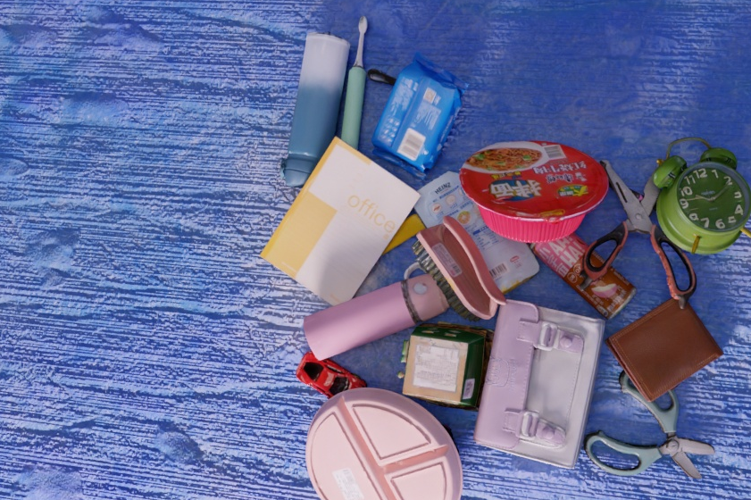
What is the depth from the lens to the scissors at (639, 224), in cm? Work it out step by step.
Edge pixels: (608, 161), (584, 284)
Actual size parallel to the image plane ≈ 16.4 cm
Apparent size = √((608 − 584)² + (284 − 161)²) = 125 px
Focal length ≈ 820 px
Distance = focal length × actual size / apparent size = 820 × 16.4 / 125 = 107.6 cm
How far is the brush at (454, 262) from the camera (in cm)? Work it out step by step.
Edge pixels: (430, 227), (488, 319)
Actual size parallel to the image plane ≈ 14.4 cm
Apparent size = √((488 − 430)² + (319 − 227)²) = 109 px
Distance = focal length × actual size / apparent size = 820 × 14.4 / 109 = 108.3 cm
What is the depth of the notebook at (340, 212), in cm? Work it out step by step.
Edge pixels: (378, 165), (299, 283)
Actual size parallel to the image plane ≈ 20.0 cm
Apparent size = √((378 − 299)² + (283 − 165)²) = 142 px
Distance = focal length × actual size / apparent size = 820 × 20.0 / 142 = 115.5 cm
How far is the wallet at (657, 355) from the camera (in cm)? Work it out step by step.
Edge pixels: (625, 373), (702, 322)
Actual size parallel to the image plane ≈ 12.0 cm
Apparent size = √((702 − 625)² + (373 − 322)²) = 92 px
Distance = focal length × actual size / apparent size = 820 × 12.0 / 92 = 107.0 cm
